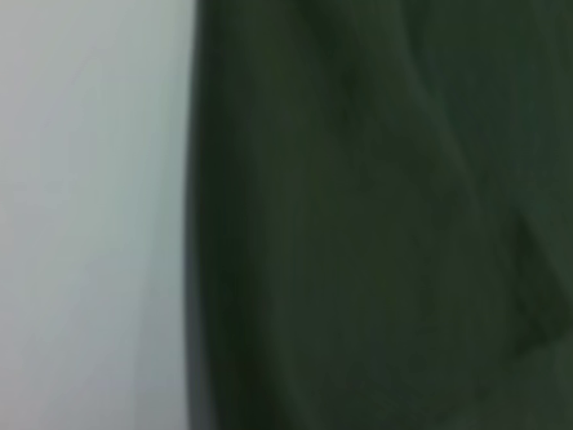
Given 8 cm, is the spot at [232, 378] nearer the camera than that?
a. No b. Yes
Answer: a. No
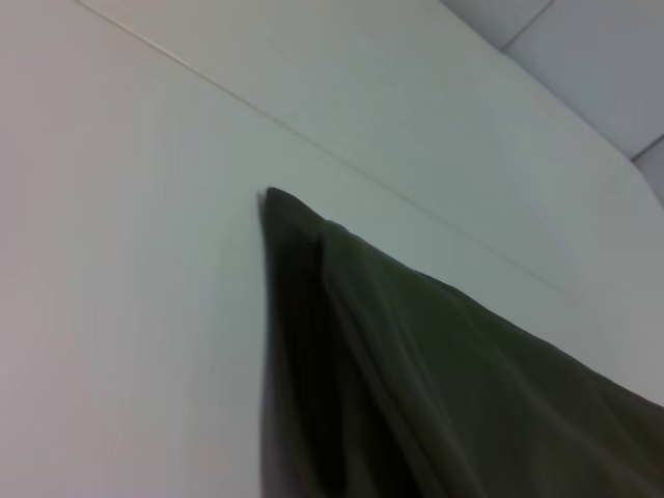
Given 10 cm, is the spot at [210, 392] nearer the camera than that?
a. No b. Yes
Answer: a. No
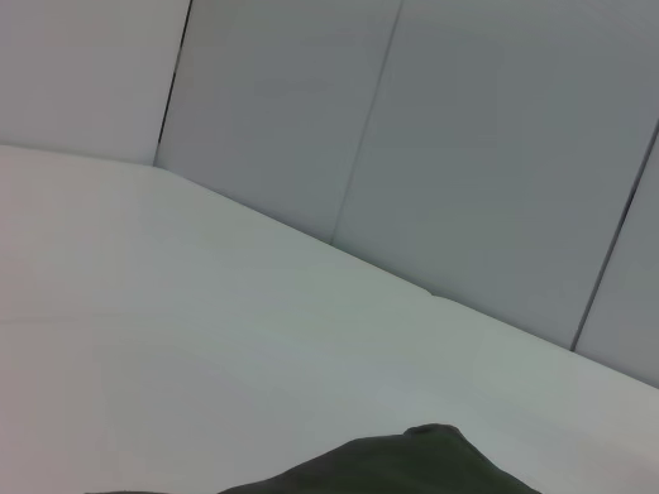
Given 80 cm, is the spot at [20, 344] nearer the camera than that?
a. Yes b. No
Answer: a. Yes
